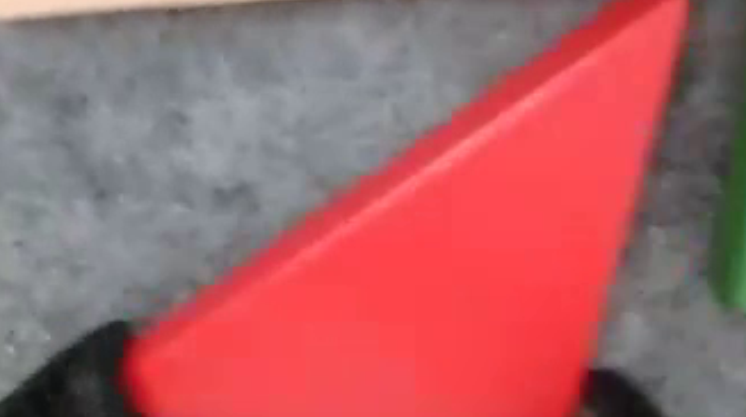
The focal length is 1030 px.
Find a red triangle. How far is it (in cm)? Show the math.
Location: (368, 388)
Edge pixels: (245, 265), (588, 362)
Span in the image = √((588 - 245)² + (362 - 265)²) = 356 px
True span ≈ 4.0 cm
Distance = focal length × true span / span in the image = 1030 × 4.0 / 356 = 11.6 cm
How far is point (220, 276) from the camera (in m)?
0.12
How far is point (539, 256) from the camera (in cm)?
11.0
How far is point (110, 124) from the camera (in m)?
0.11
